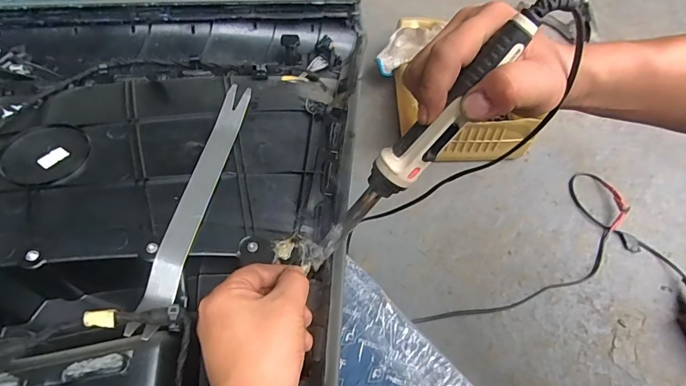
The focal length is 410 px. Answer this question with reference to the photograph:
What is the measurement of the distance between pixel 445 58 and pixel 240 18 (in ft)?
1.08

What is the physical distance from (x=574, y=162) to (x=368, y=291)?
0.50m

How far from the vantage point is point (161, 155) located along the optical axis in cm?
36.7

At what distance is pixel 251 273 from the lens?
299 millimetres

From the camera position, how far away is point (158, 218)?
0.33 metres

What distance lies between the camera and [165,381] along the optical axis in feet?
0.91

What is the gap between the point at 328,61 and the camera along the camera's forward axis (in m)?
0.49

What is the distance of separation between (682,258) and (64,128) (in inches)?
31.69

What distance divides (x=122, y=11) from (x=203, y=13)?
8.7cm

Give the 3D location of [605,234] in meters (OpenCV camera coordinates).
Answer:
(0.398, 0.063, 0.621)

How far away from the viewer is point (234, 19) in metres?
0.48

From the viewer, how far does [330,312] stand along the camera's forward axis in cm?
30.4

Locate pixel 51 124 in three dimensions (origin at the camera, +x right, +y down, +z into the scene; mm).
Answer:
(-264, -62, 372)

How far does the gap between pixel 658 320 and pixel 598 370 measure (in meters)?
0.12

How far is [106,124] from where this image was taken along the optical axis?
380 mm

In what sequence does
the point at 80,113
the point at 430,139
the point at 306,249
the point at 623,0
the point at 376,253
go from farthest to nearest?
the point at 623,0 → the point at 376,253 → the point at 80,113 → the point at 306,249 → the point at 430,139

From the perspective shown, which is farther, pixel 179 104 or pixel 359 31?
pixel 359 31

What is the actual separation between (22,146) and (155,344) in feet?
0.71

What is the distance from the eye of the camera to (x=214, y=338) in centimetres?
25.6

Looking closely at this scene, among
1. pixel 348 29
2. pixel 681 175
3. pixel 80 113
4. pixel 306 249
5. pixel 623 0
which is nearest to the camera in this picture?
pixel 306 249

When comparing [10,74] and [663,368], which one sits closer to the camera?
[10,74]

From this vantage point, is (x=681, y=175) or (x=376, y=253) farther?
(x=681, y=175)

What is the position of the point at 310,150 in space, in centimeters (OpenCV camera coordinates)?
(-3.2, -4.1, 40.1)
